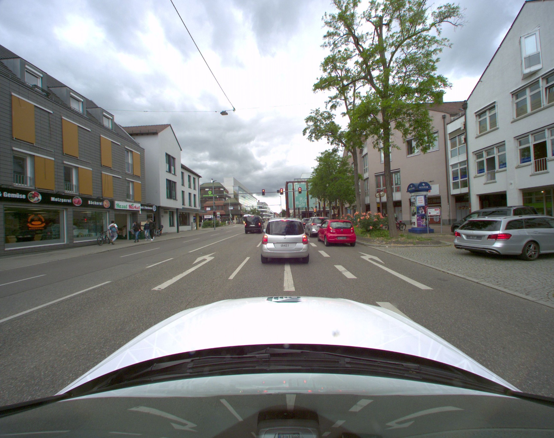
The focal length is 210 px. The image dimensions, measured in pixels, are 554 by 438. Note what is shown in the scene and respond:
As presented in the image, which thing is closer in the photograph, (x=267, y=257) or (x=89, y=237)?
(x=267, y=257)

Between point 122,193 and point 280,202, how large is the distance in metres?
49.2

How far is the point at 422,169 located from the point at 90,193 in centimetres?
3237

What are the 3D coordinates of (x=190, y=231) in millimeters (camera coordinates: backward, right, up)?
(-32185, -14027, -2072)

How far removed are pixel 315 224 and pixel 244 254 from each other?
28.4 ft

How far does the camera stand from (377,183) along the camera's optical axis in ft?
95.0

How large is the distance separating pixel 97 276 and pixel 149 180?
2099cm

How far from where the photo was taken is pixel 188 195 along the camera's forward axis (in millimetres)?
36952

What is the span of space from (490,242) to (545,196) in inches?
832

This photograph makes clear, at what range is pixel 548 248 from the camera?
7067mm

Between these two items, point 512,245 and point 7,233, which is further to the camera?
point 7,233

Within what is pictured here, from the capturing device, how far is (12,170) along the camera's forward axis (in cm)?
1058

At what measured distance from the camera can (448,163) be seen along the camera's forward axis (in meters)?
22.9

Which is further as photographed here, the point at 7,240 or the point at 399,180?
the point at 399,180

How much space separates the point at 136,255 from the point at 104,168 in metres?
11.1

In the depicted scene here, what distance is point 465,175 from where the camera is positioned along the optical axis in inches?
829

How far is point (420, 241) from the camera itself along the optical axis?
10.6 metres

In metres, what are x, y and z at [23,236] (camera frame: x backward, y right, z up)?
(-11.53, -14.32, -1.04)

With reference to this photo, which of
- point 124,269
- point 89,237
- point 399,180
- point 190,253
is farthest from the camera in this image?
point 399,180

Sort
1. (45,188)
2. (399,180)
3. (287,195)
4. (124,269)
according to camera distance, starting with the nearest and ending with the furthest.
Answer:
(124,269)
(45,188)
(399,180)
(287,195)

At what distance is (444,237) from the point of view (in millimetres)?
14090

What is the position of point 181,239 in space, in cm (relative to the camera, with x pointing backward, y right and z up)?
(-1892, -904, -194)

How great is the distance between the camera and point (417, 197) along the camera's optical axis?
1692cm
